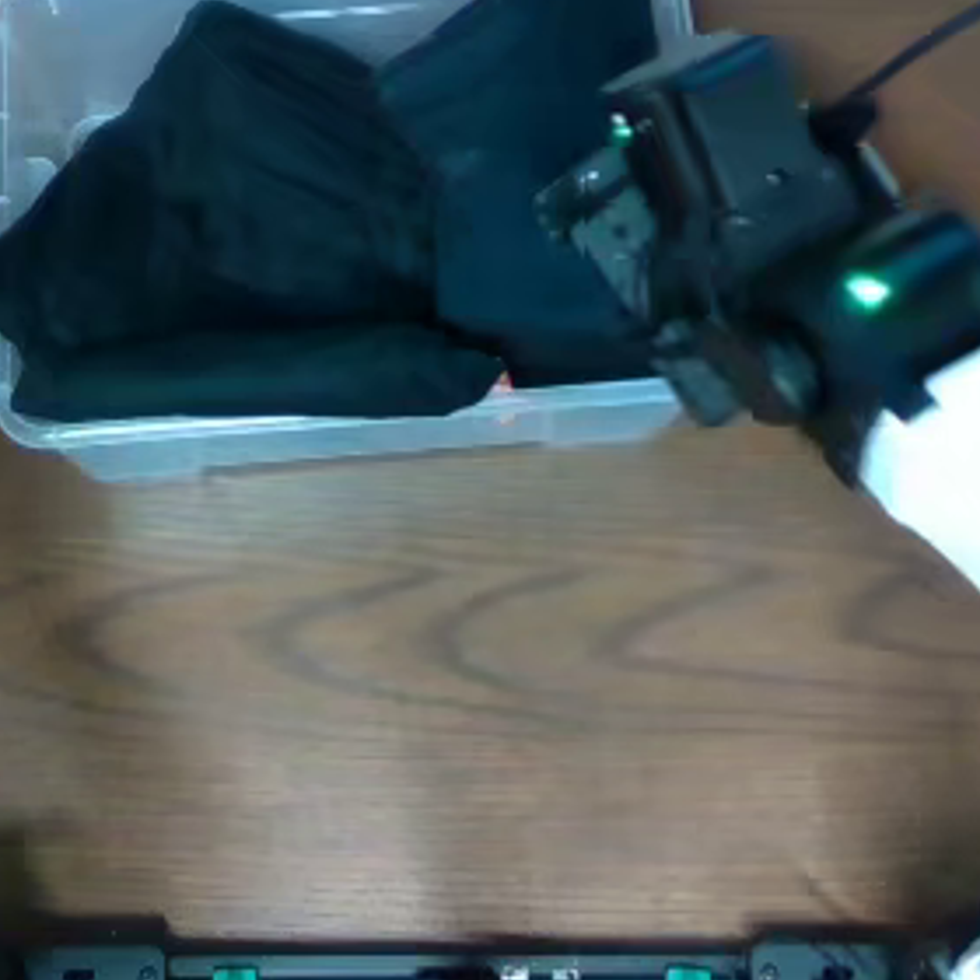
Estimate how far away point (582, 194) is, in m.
0.684
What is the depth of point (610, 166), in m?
0.676
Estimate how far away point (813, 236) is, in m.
0.543
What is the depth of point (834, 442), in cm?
51.8
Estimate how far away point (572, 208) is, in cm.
68.5
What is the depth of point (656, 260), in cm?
64.7
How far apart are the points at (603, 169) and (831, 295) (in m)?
0.196
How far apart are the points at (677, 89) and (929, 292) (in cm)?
10.8
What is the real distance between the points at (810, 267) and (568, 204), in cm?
15.8
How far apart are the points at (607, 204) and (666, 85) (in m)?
0.120
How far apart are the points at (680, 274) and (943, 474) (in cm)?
16.6
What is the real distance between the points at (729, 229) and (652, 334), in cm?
13.8
